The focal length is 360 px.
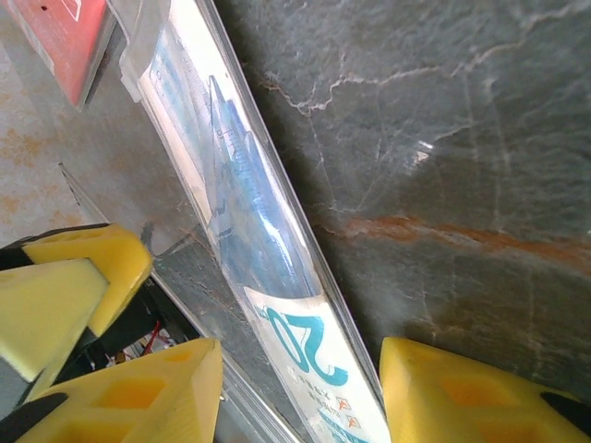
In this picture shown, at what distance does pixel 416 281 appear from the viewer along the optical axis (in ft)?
0.256

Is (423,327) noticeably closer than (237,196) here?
Yes

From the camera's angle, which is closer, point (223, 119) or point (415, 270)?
point (415, 270)

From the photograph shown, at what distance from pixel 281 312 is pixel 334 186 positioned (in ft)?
0.171

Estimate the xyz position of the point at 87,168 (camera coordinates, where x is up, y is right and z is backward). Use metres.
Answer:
(0.050, -0.213, -0.360)

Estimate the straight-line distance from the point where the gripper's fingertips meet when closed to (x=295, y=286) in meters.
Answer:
0.019

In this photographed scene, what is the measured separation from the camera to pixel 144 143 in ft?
0.587

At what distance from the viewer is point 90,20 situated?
141 mm

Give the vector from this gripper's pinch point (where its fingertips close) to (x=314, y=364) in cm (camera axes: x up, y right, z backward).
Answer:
(-1.2, 0.5, -2.3)

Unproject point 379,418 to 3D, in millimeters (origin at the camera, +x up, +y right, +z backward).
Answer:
(-57, 23, -102)

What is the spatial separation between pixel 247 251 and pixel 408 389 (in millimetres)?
66

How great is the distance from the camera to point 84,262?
13.5 cm

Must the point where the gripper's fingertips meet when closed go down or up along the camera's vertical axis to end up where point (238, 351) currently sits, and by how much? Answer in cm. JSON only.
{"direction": "down", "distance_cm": 4.9}

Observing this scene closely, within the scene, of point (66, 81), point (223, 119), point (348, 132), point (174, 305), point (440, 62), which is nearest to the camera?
point (440, 62)

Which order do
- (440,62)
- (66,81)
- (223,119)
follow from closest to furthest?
(440,62) → (223,119) → (66,81)

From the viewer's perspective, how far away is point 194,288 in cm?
24.2

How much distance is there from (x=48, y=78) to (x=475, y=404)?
0.369 metres

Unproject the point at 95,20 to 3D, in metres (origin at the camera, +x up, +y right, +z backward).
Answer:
(0.076, -0.079, -0.138)

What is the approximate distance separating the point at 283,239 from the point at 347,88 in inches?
1.83

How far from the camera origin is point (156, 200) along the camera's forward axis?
21.1 centimetres

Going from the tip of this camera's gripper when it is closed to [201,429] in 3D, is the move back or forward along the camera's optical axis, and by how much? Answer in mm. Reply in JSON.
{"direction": "back", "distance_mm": 17}

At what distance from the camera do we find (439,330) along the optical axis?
0.261 ft

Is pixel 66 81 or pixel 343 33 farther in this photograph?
pixel 66 81

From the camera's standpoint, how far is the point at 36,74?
33.2 centimetres

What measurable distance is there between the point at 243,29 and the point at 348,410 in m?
0.113

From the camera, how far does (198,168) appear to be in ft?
0.428
